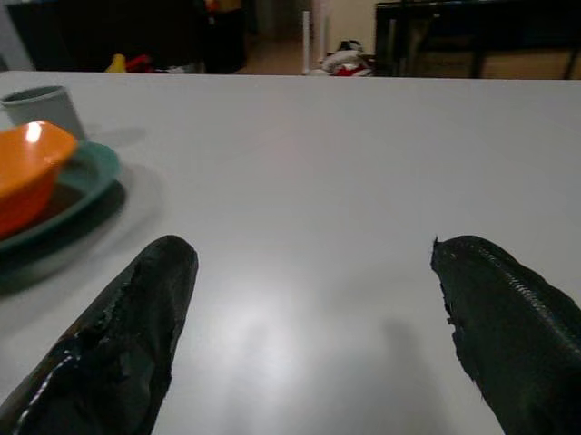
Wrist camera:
Query: Point (x=103, y=335) — depth? Answer in m. Tell me briefly.
Result: The camera is 0.062 meters from point (x=103, y=335).
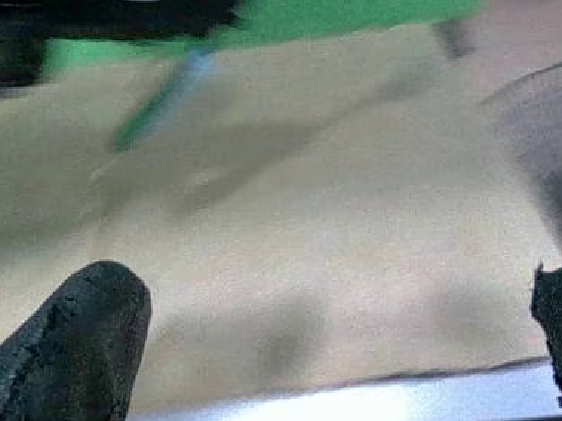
Query: Point (x=134, y=248) — depth? Answer in m. Tell me briefly.
Result: The camera is 0.292 meters from point (x=134, y=248).
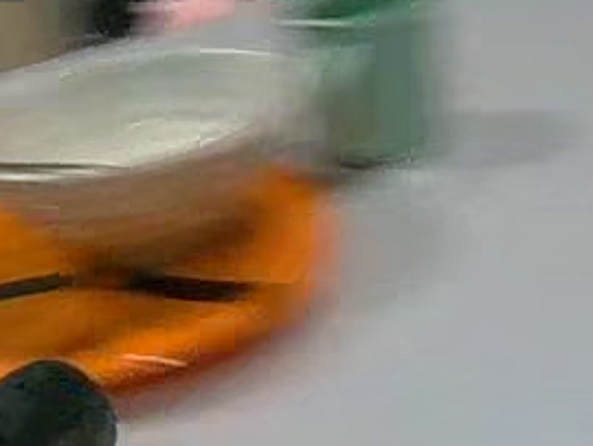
Query: Point (x=464, y=174) — depth? Answer in m. Tell me briefly.
Result: The camera is 0.464 meters from point (x=464, y=174).
